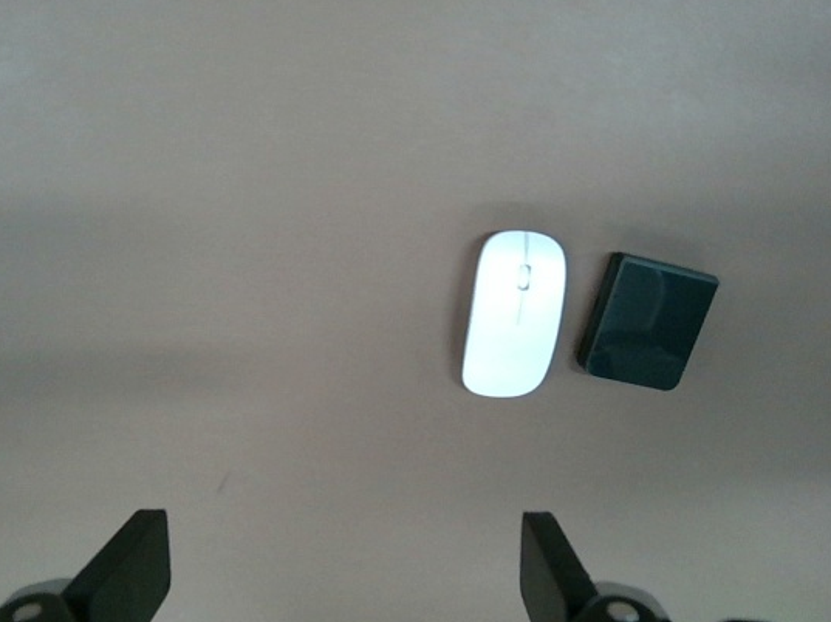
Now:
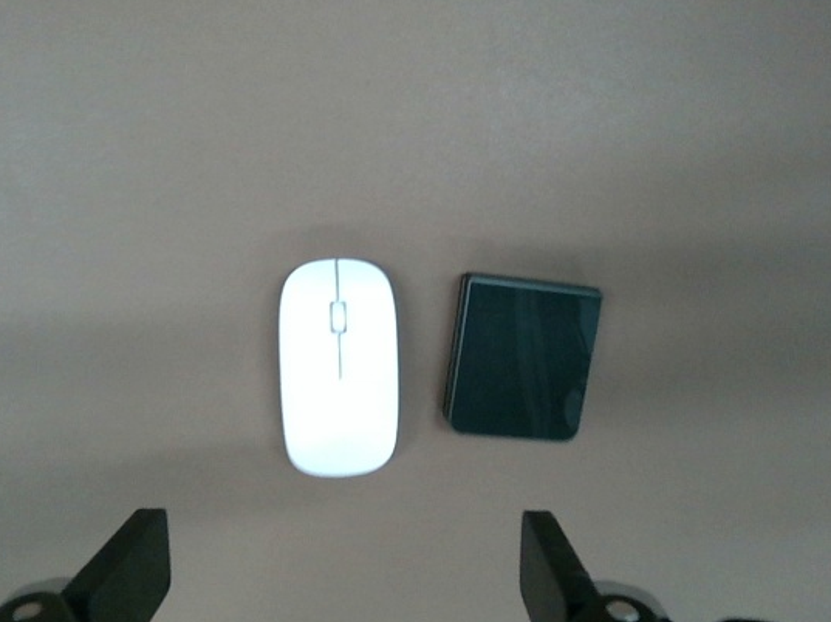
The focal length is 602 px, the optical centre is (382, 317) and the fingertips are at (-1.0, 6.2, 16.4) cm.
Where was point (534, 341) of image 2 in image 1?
[659, 311]
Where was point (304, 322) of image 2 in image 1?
[497, 278]
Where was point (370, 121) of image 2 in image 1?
[567, 123]
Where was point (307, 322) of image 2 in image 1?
[500, 278]
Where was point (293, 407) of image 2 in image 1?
[475, 342]
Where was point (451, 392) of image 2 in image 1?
[590, 344]
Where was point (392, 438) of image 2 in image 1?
[542, 375]
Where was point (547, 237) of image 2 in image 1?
[681, 231]
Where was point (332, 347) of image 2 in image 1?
[516, 299]
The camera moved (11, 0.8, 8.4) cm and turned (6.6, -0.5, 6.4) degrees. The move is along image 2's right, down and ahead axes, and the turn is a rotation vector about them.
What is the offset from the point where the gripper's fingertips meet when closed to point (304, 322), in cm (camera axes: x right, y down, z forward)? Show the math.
In image 1: (497, 278)
Lens distortion: small
With the camera's turn undone = (497, 278) rotated by (-6.6, 0.5, -6.4) degrees = (501, 334)
Disparity in x = 501 - 304 = 197 px
Pixels from centre = 501 - 382 = 119 px
Depth = (focal length * move right - pixels from centre * move ahead) / disparity = (602 * 11 - 119 * 8.4) / 197 = (6622 - 999.6) / 197 = 5622.4 / 197 = 28.5 cm
Right of the camera = (x - centre x) * depth / focal length = (304 - 382) * 28.5 / 602 = -3.7 cm
Down from the camera = (y - centre y) * depth / focal length = (322 - 317) * 28.5 / 602 = 0.2 cm
Offset = (right, down, depth) - fingertips = (-3.7, 0.2, 28.5) - (-1.0, 6.2, 16.4) = (-2.7, -6.0, 12.1) cm
Between the fingers? no
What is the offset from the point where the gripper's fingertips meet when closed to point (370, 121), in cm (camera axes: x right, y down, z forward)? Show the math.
In image 1: (567, 123)
Lens distortion: small
With the camera's turn undone = (567, 123) rotated by (-6.6, 0.5, -6.4) degrees = (549, 178)
Disparity in x = 549 - 370 = 179 px
Pixels from centre = 549 - 382 = 167 px
Depth = (focal length * move right - pixels from centre * move ahead) / disparity = (602 * 11 - 167 * 8.4) / 179 = (6622 - 1402.8) / 179 = 5219.2 / 179 = 29.2 cm
Right of the camera = (x - centre x) * depth / focal length = (370 - 382) * 29.2 / 602 = -0.6 cm
Down from the camera = (y - centre y) * depth / focal length = (121 - 317) * 29.2 / 602 = -9.5 cm
Offset = (right, down, depth) - fingertips = (-0.6, -9.5, 29.2) - (-1.0, 6.2, 16.4) = (0.4, -15.7, 12.8) cm
Between the fingers? no
